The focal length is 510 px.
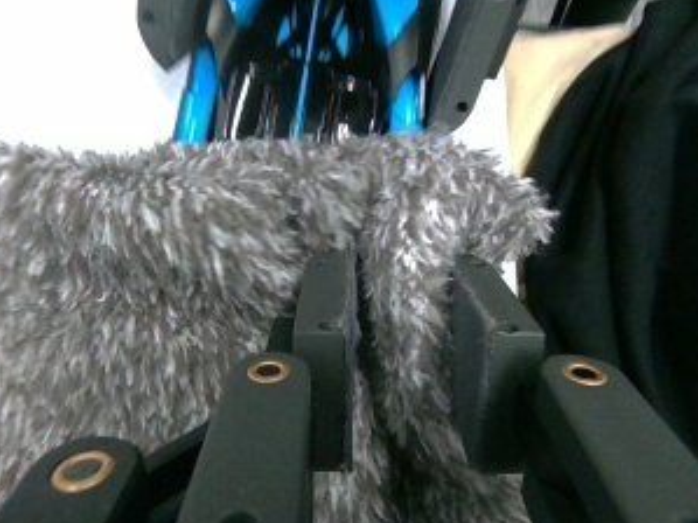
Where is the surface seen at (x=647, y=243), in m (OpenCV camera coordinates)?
(0.134, -0.008, 0.225)

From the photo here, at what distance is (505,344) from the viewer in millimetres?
74

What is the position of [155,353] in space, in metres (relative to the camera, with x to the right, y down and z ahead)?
(-0.037, 0.018, 0.098)

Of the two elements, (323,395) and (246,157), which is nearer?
(323,395)

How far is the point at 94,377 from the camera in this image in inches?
3.83

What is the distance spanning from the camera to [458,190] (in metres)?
0.091

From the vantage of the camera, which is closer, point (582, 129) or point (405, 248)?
point (405, 248)

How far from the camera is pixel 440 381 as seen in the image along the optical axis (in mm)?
89

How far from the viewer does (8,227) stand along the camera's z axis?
0.096 m

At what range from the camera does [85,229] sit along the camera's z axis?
0.093 meters

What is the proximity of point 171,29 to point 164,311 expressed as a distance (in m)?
0.069

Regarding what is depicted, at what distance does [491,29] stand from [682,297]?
0.165 metres

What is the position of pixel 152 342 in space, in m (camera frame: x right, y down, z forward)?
(-0.038, 0.016, 0.099)

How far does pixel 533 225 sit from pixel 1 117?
0.153 metres

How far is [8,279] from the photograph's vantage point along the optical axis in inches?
3.88

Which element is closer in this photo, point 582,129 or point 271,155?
point 271,155

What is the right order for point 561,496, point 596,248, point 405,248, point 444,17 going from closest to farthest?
point 561,496
point 405,248
point 444,17
point 596,248

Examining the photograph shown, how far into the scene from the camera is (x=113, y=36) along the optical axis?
15.8cm

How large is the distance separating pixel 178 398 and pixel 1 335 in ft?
0.125

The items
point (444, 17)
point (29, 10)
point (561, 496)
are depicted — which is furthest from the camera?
point (29, 10)

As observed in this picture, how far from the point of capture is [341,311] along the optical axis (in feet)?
0.256

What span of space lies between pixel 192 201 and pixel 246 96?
56 millimetres
